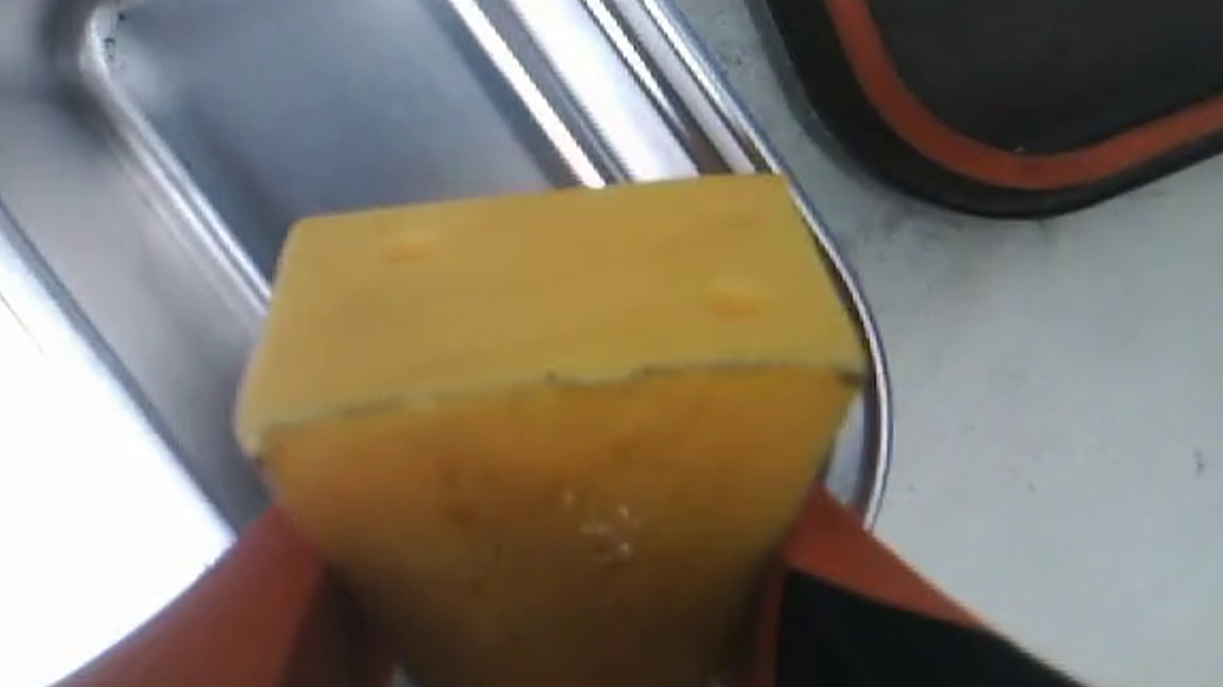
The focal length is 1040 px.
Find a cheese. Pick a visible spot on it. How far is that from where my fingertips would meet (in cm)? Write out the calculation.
Where the fingertips would meet: pixel (553, 502), depth ≈ 12.0 cm
Cheese: pixel (564, 377), depth ≈ 7.8 cm
Forward = object depth - fingertip depth = 7.8 - 12.0 = -4.2 cm
Right of the fingertips ≈ 0.0 cm
Down from the fingertips ≈ -2.0 cm
Straight-line distance = √(forward² + right² + down²) = √((-4.2)² + 0.0² + (-2.0)²) = 4.7 cm
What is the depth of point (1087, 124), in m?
0.193
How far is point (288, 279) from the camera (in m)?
0.094
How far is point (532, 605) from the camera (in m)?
0.094
